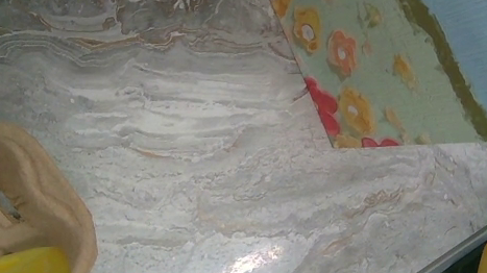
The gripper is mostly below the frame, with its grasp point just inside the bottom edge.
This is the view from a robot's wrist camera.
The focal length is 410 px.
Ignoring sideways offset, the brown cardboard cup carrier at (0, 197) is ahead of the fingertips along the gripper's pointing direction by 109mm.
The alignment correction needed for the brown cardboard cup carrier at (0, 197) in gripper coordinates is 147mm to the left and 65mm down.
